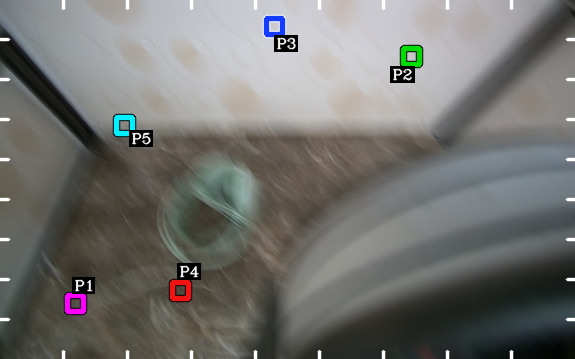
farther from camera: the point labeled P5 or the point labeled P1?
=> point labeled P5
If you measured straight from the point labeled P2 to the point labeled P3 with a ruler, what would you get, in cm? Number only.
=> 37.2
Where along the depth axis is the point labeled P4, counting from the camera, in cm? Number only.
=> 40.7
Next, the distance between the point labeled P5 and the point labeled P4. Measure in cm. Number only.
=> 47.4
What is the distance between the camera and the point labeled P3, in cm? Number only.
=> 44.1
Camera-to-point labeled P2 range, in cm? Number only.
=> 53.6
